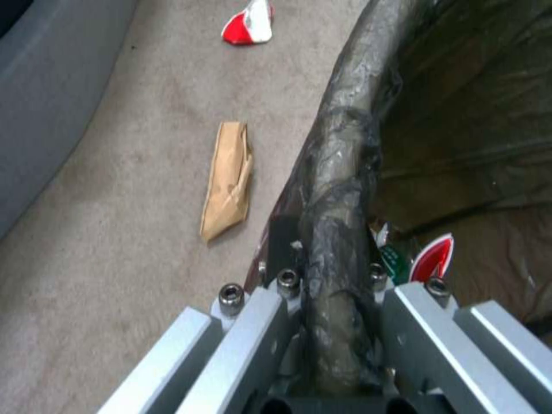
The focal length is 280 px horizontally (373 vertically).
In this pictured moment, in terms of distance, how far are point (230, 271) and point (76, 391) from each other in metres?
0.268

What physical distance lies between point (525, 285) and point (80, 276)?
638 mm

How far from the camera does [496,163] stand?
241 millimetres

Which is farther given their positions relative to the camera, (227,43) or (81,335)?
(227,43)

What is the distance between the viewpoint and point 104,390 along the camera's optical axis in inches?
16.78

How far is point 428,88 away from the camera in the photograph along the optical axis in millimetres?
191

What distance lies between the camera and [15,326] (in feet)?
1.507

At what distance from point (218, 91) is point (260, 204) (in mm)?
277

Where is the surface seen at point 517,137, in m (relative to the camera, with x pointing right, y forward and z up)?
(0.191, 0.220, 0.044)

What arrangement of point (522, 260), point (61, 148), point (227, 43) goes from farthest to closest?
point (227, 43) → point (61, 148) → point (522, 260)

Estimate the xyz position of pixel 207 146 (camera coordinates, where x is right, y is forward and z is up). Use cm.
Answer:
(-15.1, 62.5, 10.6)

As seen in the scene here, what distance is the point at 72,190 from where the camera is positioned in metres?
0.574

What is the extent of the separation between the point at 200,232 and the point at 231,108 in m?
0.272

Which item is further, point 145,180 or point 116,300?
point 145,180

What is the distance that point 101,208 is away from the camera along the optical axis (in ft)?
1.833

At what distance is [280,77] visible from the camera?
71.7 cm

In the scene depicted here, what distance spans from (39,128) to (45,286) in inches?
8.64

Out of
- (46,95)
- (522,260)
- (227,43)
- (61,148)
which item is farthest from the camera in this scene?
(227,43)

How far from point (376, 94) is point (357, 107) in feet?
0.033

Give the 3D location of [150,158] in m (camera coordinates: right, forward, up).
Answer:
(-0.273, 0.610, 0.085)

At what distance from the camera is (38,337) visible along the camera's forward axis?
0.454 metres

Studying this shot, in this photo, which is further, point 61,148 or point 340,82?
point 61,148

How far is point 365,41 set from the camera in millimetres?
126
